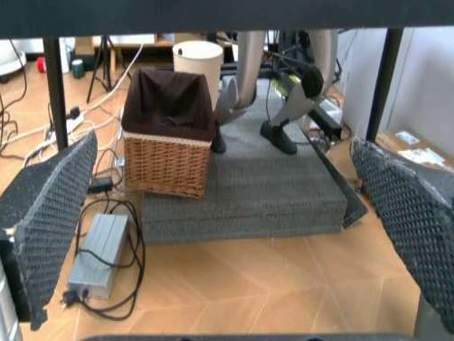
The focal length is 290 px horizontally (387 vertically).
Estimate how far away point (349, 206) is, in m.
1.156
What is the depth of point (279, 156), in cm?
128.9
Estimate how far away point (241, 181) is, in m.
1.165
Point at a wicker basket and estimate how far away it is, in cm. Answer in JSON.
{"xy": [169, 144], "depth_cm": 99.6}
